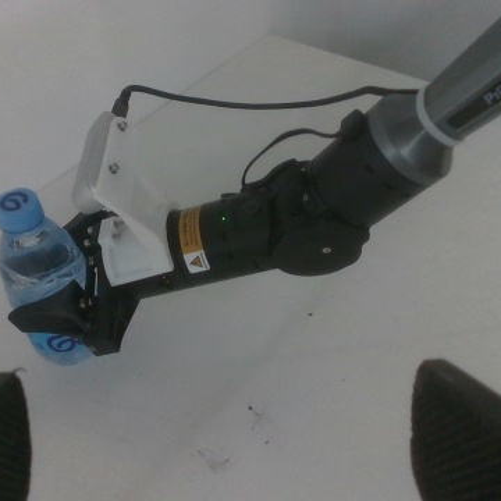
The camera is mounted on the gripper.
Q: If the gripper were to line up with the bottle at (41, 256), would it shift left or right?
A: Left, I think.
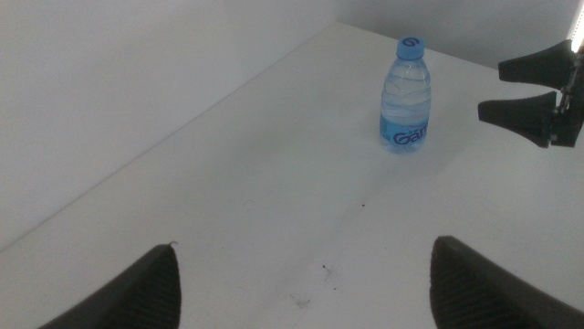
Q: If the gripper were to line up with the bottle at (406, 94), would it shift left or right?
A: Right, I think.
